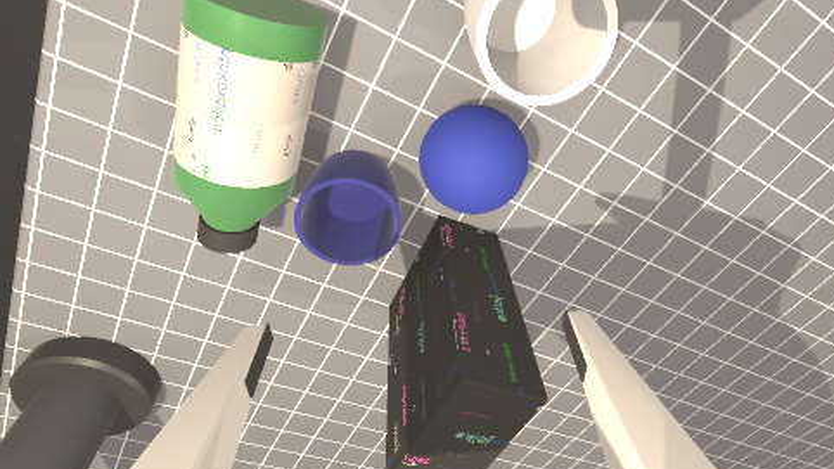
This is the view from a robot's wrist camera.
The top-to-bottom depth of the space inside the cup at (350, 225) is 1.4 in.
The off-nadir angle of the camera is 37 degrees.
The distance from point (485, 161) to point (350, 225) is 4.2 in.
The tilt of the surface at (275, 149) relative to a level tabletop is 44 degrees.
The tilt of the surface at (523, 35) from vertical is 89 degrees.
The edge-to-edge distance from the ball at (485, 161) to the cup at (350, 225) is 0.7 in.
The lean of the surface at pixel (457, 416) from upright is 90 degrees.
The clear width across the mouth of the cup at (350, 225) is 2.0 in.
